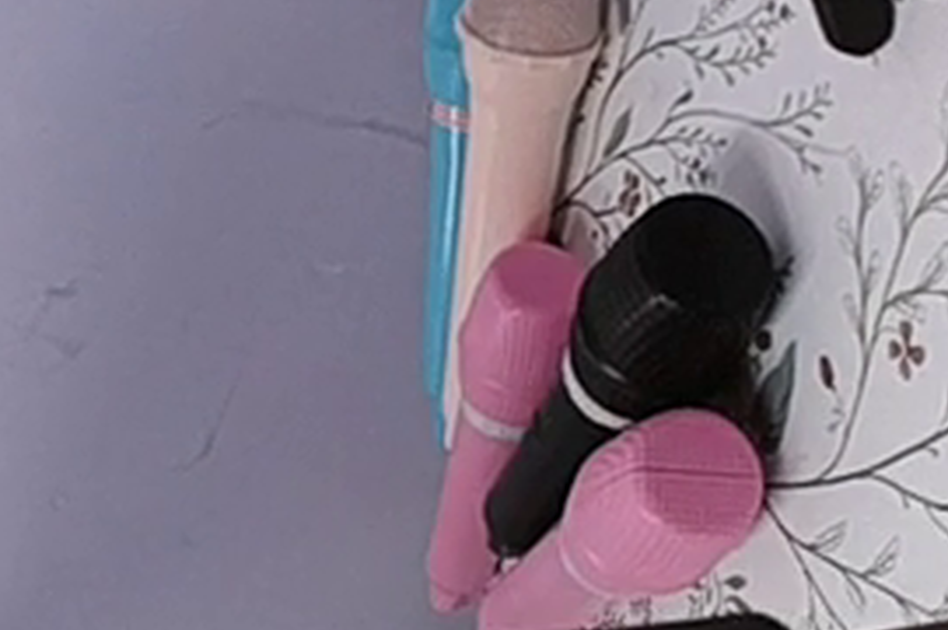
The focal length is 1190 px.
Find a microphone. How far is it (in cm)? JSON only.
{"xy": [662, 502], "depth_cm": 28.2}
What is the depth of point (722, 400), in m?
0.31
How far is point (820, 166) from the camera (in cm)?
27.0
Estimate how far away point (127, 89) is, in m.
0.61
